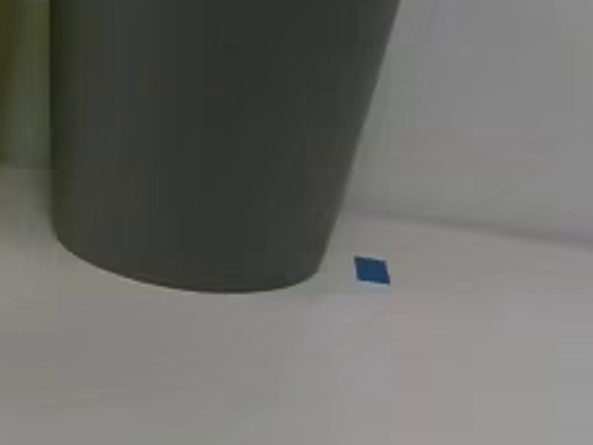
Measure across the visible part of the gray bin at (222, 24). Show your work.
Real span ≈ 16.4 cm
Edges: (52, 24), (377, 68)
Span in pixels = sqrt((377 - 52)^2 + (68 - 24)^2) = 328 px
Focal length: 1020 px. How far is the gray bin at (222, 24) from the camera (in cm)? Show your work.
Depth = focal length * real span / span in pixels = 1020 * 16.4 / 328 = 51.0 cm
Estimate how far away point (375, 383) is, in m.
0.46
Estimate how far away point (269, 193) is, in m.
0.51
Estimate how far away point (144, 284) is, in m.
0.53
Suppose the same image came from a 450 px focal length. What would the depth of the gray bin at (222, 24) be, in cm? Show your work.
Depth = focal length * real span / span in pixels = 450 * 16.4 / 328 = 22.5 cm
